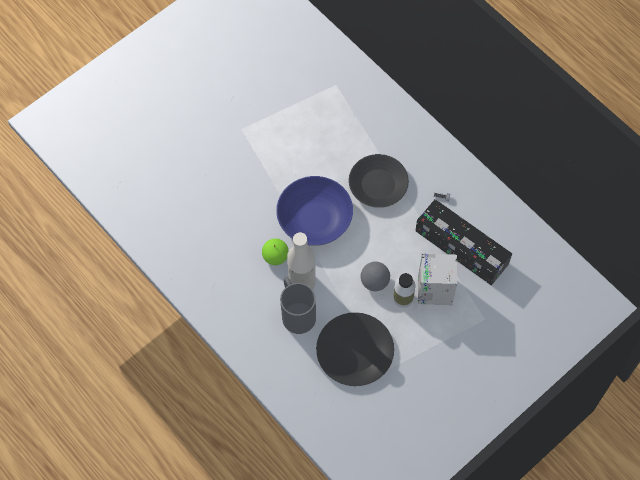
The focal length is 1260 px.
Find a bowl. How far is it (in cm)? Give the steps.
Pixel: (315, 209)
Edges: (280, 196), (349, 223)
Apparent size = √((349 − 280)² + (223 − 196)²) = 74 px
True size ≈ 17.1 cm
Distance from the camera = focal length × true size ÷ apparent size = 1260 × 17.1 ÷ 74 = 291.2 cm
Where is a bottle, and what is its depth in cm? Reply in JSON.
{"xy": [404, 290], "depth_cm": 274.7}
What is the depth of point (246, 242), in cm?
289.6
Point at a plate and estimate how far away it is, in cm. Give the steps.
Pixel: (355, 349)
Edges: (316, 349), (393, 349)
Apparent size = 393 − 316 = 77 px
True size ≈ 16.9 cm
Distance from the camera = focal length × true size ÷ apparent size = 1260 × 16.9 ÷ 77 = 276.5 cm
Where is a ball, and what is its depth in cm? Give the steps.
Pixel: (375, 276)
Edges: (361, 276), (389, 276)
Apparent size = 389 − 361 = 28 px
True size ≈ 6.2 cm
Distance from the camera = focal length × true size ÷ apparent size = 1260 × 6.2 ÷ 28 = 279.0 cm
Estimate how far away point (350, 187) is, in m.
2.926
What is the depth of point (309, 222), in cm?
291.0
